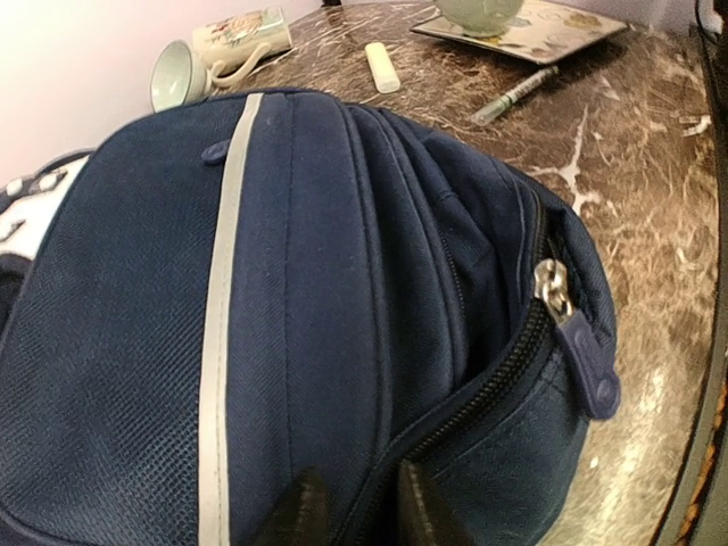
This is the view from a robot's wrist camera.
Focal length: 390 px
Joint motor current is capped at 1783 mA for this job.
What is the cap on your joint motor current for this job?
1783 mA
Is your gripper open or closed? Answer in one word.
Open
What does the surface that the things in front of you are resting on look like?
Brown marble-patterned tabletop
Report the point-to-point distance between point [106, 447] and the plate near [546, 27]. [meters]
0.544 metres.
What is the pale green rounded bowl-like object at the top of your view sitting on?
A square patterned plate or tray
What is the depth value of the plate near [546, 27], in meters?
0.370 metres.
